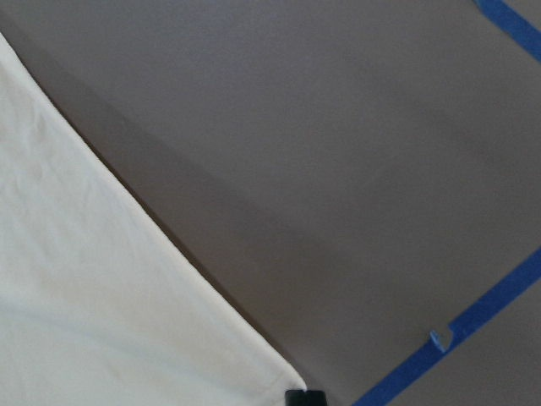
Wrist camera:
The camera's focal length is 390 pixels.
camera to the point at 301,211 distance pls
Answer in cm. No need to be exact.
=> ~20 centimeters
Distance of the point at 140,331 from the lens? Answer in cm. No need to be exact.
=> ~22 centimeters
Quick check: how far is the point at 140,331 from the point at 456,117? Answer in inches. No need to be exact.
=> ~8 inches
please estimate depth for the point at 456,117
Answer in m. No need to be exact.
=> ~0.19 meters
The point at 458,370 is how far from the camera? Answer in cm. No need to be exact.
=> ~19 centimeters
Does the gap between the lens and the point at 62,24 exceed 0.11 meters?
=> yes
